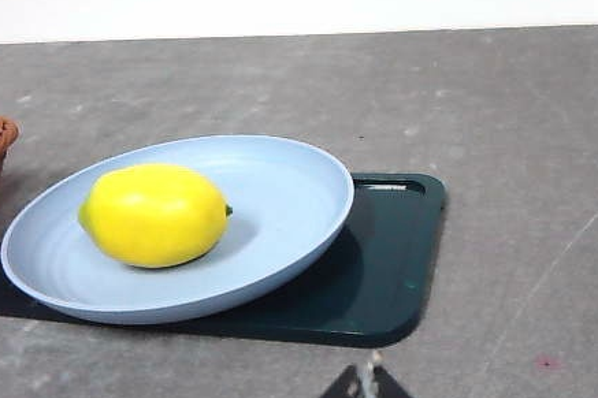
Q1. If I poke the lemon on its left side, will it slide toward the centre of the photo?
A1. yes

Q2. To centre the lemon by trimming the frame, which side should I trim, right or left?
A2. right

